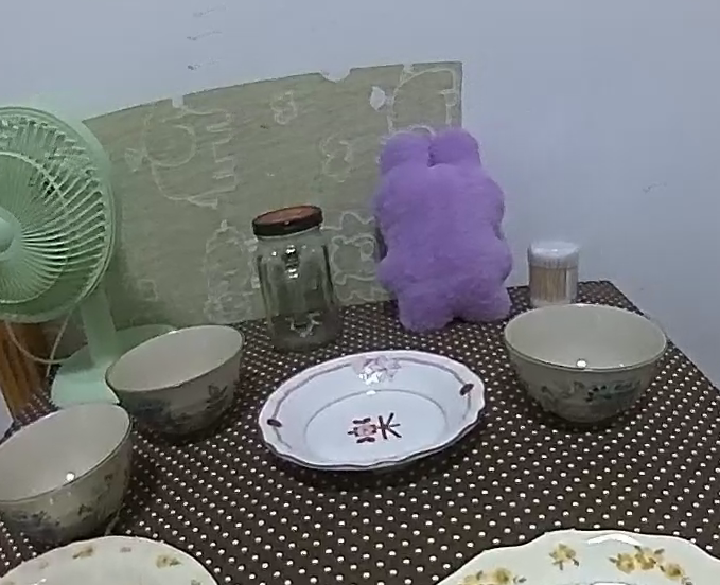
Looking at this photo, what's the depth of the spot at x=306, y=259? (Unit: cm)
64.2
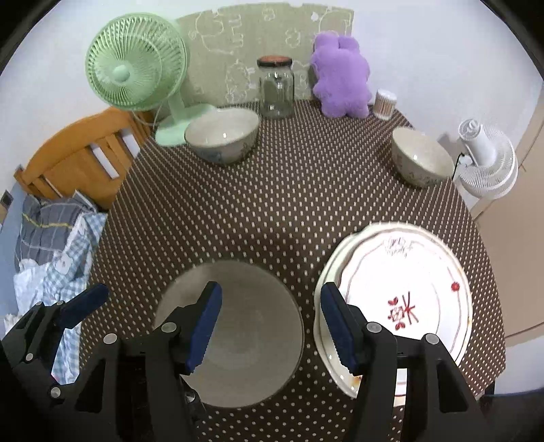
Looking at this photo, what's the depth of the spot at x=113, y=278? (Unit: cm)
24.6
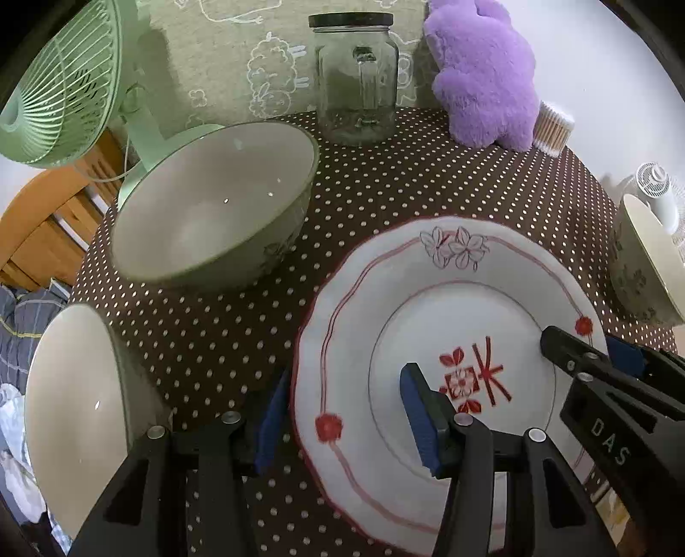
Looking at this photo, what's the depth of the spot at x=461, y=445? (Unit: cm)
6.4
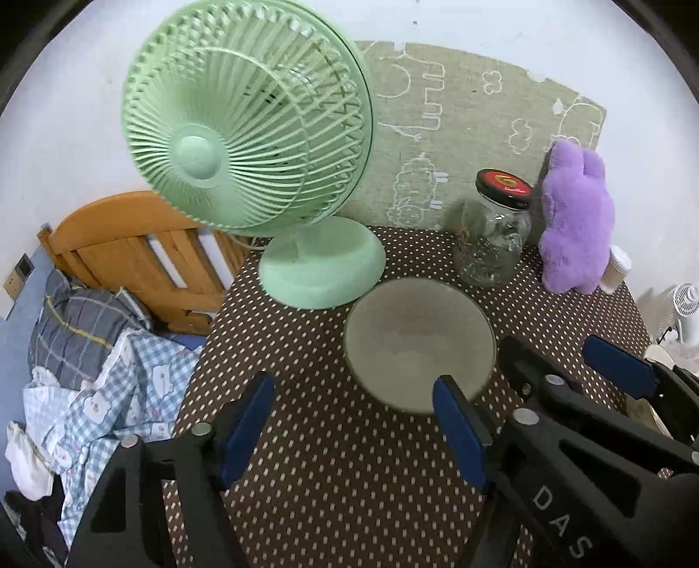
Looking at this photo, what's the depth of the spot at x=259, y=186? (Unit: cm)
15.4
